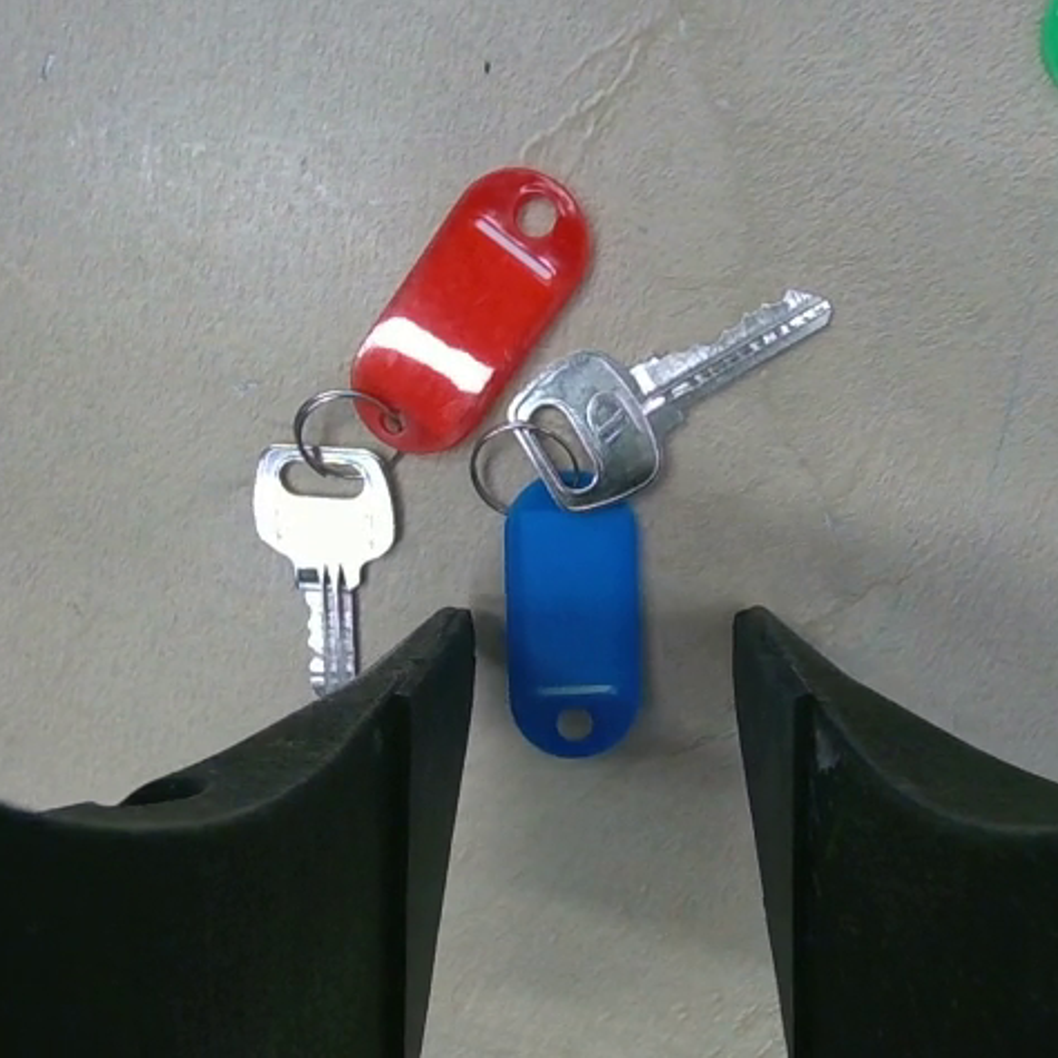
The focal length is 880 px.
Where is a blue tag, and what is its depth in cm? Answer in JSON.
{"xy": [572, 565], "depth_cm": 14.5}
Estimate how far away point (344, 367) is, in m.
0.144
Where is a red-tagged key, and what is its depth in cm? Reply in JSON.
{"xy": [487, 286], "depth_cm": 13.5}
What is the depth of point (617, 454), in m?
0.142
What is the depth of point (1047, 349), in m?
0.137
